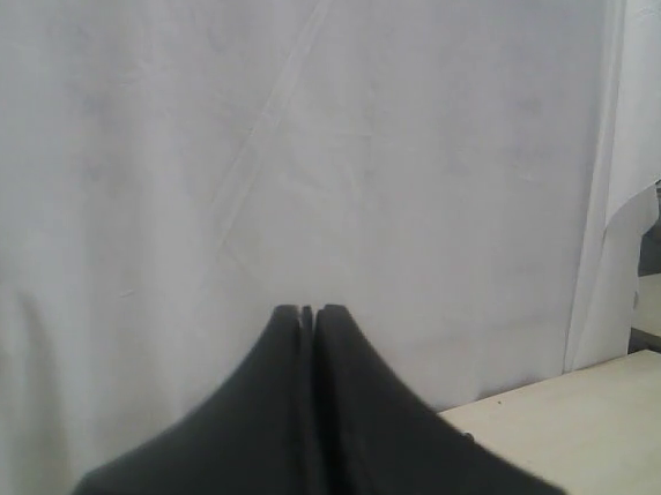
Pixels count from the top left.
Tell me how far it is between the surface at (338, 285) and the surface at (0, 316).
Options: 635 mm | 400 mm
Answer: 400 mm
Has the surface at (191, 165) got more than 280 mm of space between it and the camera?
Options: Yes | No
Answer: Yes
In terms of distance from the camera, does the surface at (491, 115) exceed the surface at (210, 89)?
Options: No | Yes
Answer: Yes
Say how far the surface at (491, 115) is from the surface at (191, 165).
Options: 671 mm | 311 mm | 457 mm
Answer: 457 mm
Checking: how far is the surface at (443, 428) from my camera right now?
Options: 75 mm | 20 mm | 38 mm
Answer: 75 mm
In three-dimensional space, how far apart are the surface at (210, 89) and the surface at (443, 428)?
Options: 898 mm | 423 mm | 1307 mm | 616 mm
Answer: 616 mm
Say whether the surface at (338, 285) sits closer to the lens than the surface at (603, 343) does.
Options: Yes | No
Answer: Yes
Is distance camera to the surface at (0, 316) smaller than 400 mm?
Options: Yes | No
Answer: No
